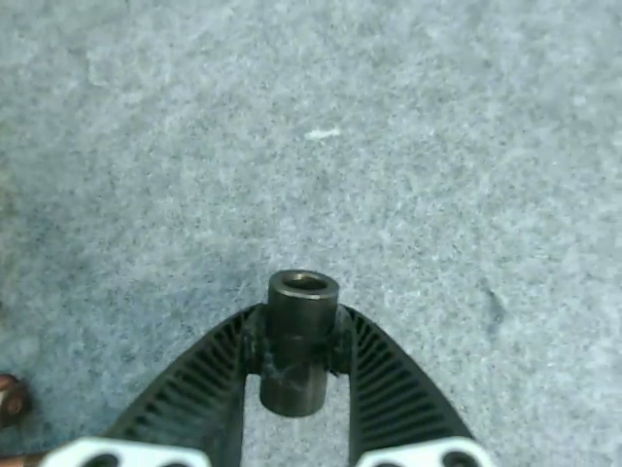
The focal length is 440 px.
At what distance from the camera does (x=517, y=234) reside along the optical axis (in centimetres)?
15.3

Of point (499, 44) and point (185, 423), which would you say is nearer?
point (185, 423)

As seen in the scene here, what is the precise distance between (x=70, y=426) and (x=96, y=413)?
0.012 meters

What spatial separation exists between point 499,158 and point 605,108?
0.131 ft

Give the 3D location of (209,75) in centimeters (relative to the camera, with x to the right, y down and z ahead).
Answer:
(-4.2, -5.9, 16.4)

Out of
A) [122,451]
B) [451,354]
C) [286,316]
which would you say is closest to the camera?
[122,451]

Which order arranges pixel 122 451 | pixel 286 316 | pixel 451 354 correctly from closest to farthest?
pixel 122 451 < pixel 286 316 < pixel 451 354

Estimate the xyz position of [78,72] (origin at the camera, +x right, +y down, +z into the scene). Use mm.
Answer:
(-94, -62, 169)

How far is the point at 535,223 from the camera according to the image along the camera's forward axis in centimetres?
15.3

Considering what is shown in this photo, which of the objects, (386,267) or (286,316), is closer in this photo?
(286,316)

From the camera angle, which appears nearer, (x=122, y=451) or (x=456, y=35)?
(x=122, y=451)

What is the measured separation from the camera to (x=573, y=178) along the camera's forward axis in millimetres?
152

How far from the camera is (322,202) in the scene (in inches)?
6.25

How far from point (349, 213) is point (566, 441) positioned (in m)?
0.106

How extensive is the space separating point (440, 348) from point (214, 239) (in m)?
0.090

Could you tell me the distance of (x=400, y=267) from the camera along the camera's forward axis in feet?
0.511

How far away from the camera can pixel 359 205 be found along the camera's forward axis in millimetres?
158

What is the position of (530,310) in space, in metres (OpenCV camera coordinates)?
(0.071, 0.026, 0.151)

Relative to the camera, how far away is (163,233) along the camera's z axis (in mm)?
164

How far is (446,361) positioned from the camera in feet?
0.502

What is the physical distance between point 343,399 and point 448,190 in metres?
0.083

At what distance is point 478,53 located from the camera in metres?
0.156
